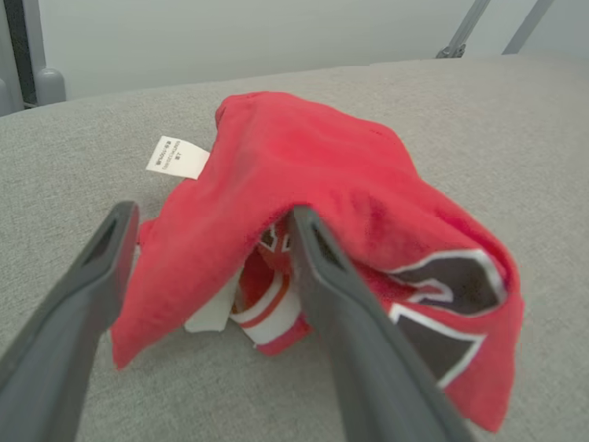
Seen from the camera, the grey seat at 580,175 lies at a depth of 0.386 meters.
The z-distance from the camera to the surface at 358,168 is 0.150 meters.
The surface at 534,162 lies at roughly 0.373 meters from the camera.
Between the surface at 312,244 and the surface at 378,52, the greater distance from the camera belongs to the surface at 378,52.
